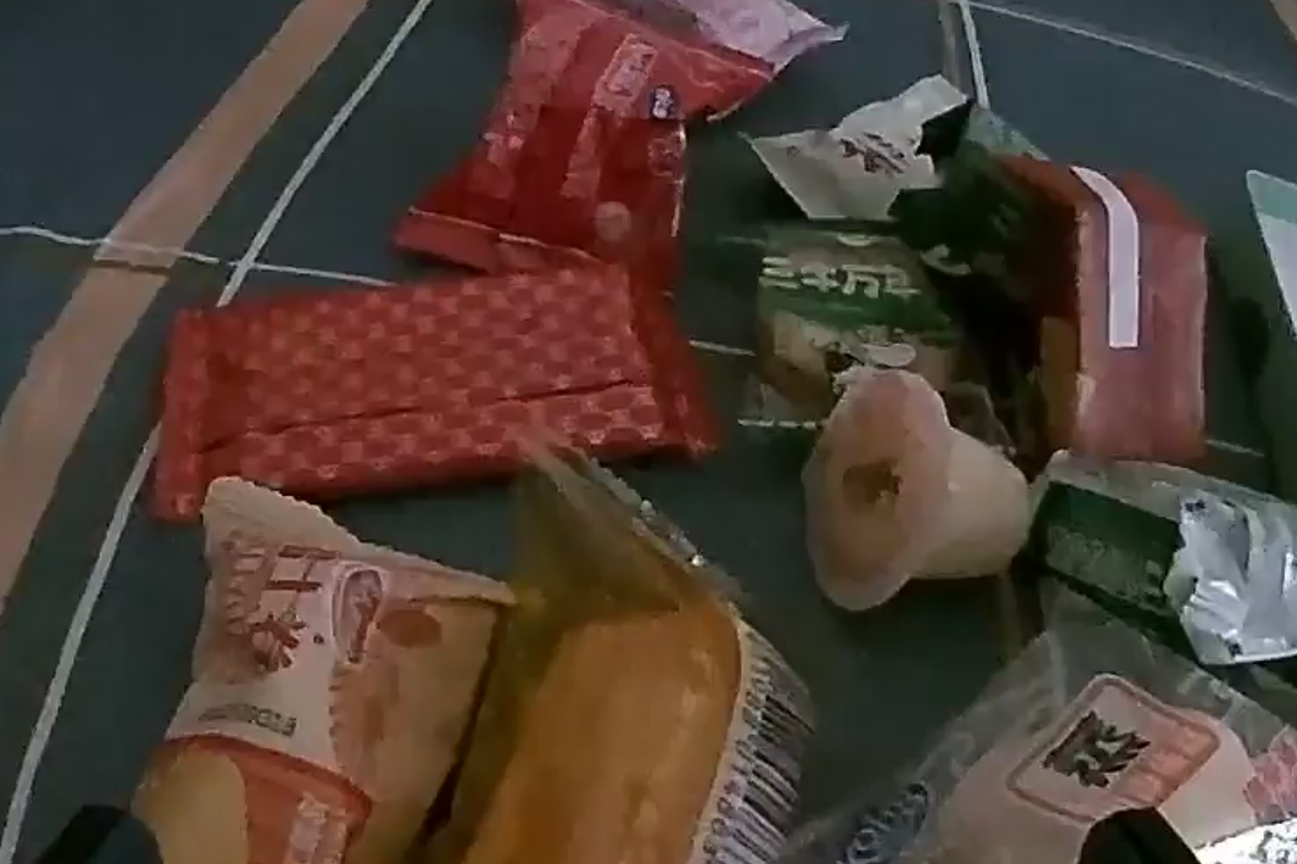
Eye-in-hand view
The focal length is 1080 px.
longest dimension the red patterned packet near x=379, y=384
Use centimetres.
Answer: About 11.9 centimeters.
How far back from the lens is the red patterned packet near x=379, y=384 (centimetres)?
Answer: 22.7 centimeters, roughly.
